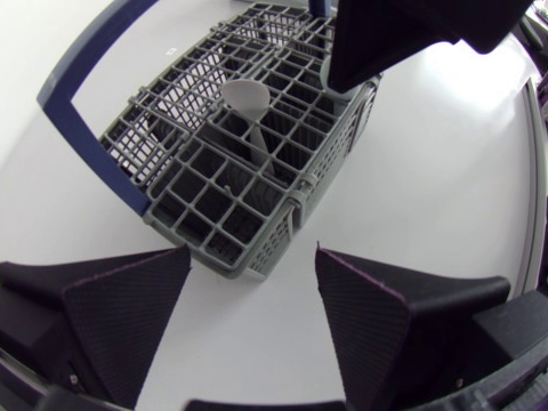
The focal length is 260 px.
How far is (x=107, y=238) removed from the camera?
10.28 inches

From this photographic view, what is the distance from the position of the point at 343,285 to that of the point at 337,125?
0.101 metres

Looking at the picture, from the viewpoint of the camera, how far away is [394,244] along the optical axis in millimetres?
233

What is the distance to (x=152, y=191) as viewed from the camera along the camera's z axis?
13.6 centimetres

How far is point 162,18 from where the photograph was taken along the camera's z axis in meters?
0.427

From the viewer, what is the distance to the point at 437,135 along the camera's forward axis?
0.882ft

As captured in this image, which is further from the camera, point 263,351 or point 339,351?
point 263,351

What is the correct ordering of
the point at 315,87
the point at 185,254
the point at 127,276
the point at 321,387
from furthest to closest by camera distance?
1. the point at 321,387
2. the point at 315,87
3. the point at 185,254
4. the point at 127,276

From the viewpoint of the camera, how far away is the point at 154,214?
13.2cm

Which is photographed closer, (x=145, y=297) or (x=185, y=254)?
(x=145, y=297)

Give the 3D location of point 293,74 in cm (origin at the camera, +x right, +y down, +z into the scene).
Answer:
(1.5, -9.2, 16.5)

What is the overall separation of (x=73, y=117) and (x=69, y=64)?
20mm

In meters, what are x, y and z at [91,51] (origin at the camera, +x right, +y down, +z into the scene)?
(-0.062, -0.051, 0.060)

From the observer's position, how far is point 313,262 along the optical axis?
236 millimetres

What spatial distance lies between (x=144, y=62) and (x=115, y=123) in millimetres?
307

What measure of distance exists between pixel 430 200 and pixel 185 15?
0.563 meters

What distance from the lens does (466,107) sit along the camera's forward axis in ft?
0.920

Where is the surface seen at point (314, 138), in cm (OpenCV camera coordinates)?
(2.4, -3.9, 14.8)

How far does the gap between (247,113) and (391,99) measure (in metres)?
0.236

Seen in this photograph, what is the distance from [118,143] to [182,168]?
6.4 cm

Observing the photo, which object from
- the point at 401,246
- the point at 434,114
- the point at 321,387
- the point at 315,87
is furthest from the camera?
the point at 434,114

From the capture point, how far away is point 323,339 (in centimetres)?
21.0

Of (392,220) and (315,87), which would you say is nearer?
(315,87)
